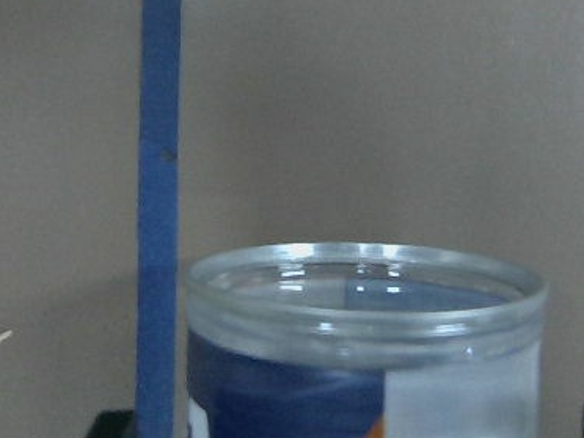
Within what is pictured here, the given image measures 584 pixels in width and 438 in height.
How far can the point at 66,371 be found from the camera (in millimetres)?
196

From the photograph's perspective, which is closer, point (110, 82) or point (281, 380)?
point (281, 380)

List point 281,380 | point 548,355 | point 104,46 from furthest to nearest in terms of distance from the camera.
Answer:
point 548,355 → point 104,46 → point 281,380

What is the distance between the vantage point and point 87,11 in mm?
185

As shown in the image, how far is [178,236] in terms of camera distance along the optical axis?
194mm

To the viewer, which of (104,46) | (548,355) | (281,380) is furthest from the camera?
(548,355)

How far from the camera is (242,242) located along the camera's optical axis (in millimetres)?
196

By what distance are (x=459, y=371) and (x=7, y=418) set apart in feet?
0.401

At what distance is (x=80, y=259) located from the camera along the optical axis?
0.193m

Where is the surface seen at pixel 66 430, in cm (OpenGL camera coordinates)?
(-5.9, -5.6, -19.8)

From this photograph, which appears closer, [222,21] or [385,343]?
[385,343]

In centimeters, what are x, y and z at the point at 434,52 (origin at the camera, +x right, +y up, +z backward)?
(3.9, 4.5, -19.5)

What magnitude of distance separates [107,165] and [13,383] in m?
0.062

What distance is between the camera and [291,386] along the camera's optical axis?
13.0 cm

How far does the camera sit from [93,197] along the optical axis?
191 mm

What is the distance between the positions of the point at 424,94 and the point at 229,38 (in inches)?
2.15

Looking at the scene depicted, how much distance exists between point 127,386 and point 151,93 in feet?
0.256

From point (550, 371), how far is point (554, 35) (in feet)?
0.311

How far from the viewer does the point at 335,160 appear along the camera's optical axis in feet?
0.643

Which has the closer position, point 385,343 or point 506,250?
point 385,343

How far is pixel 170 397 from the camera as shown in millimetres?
200

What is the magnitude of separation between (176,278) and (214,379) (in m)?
0.061

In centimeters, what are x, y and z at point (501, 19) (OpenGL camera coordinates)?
(5.8, 5.5, -19.6)
